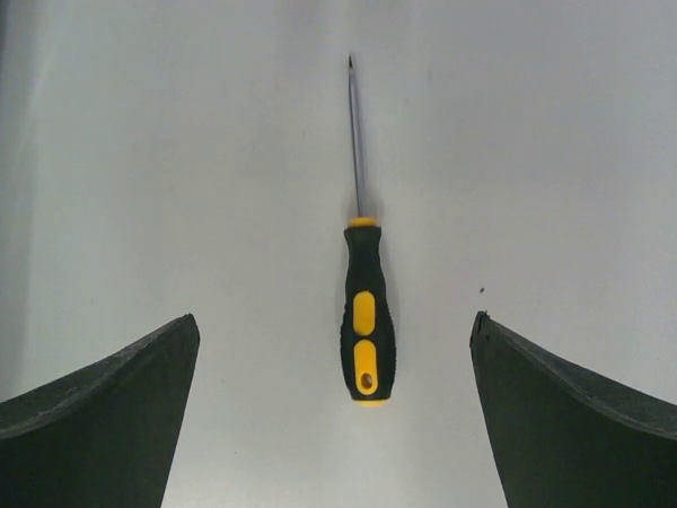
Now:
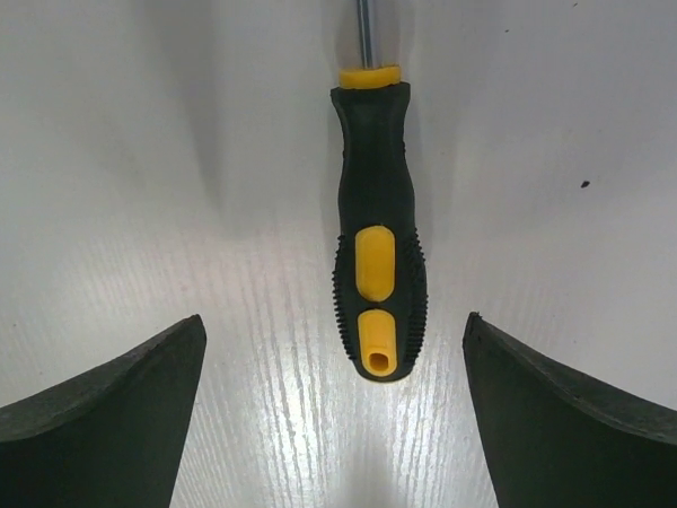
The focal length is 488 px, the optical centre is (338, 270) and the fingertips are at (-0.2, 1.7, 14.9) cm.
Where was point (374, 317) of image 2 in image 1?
[363, 345]
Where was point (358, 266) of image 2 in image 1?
[354, 315]
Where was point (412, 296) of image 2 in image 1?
[386, 338]
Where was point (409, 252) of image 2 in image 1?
[383, 310]
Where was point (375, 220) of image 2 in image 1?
[364, 288]
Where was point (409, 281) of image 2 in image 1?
[384, 327]
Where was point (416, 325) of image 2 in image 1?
[390, 361]
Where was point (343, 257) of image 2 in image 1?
[346, 314]
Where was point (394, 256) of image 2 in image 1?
[374, 309]
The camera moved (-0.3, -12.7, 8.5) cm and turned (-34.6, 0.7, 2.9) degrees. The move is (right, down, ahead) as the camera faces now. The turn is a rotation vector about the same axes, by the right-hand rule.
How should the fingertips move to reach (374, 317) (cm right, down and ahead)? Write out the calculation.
Match in image 1: (363, 345)
Lens distortion: small
Without the rotation = (363, 345) rotated by (34.6, -0.7, -2.9) degrees = (355, 32)
Disparity in y = 32 - 317 = -285 px
Pixels from centre = 32 - 270 = -238 px
Depth = (focal length · move down - pixels from centre · move ahead) / disparity = (488 · (-12.7) - (-238) · 8.5) / (-285) = (-6197.6 - (-2023)) / (-285) = -4174.6 / (-285) = 14.6 cm
Right of the camera = (x - centre x) · depth / focal length = (374 - 338) · 14.6 / 488 = 1.1 cm
Down from the camera = (y - centre y) · depth / focal length = (317 - 270) · 14.6 / 488 = 1.4 cm
Offset = (right, down, depth) - fingertips = (1.1, 1.4, 14.6) - (-0.2, 1.7, 14.9) = (1.3, -0.3, -0.3) cm
Between the fingers? yes
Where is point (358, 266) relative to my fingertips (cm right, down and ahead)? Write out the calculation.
Match in image 1: (354, 315)
Lens distortion: small
Without the rotation = (354, 315) rotated by (34.6, -0.7, -2.9) degrees = (344, -5)
Disparity in y = -5 - 266 = -271 px
Pixels from centre = -5 - 270 = -275 px
Depth = (focal length · move down - pixels from centre · move ahead) / disparity = (488 · (-12.7) - (-275) · 8.5) / (-271) = (-6197.6 - (-2337.5)) / (-271) = -3860.1 / (-271) = 14.2 cm
Right of the camera = (x - centre x) · depth / focal length = (358 - 338) · 14.2 / 488 = 0.6 cm
Down from the camera = (y - centre y) · depth / focal length = (266 - 270) · 14.2 / 488 = -0.1 cm
Offset = (right, down, depth) - fingertips = (0.6, -0.1, 14.2) - (-0.2, 1.7, 14.9) = (0.8, -1.8, -0.7) cm
Between the fingers? maybe
